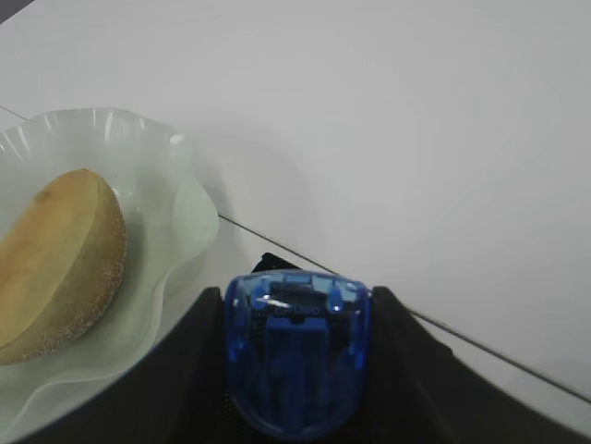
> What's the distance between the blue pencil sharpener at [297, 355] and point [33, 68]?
51.1cm
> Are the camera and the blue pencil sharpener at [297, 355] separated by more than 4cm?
Yes
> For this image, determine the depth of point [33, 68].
49.3cm
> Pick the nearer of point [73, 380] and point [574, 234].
Point [73, 380]
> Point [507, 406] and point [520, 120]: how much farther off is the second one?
26.9cm
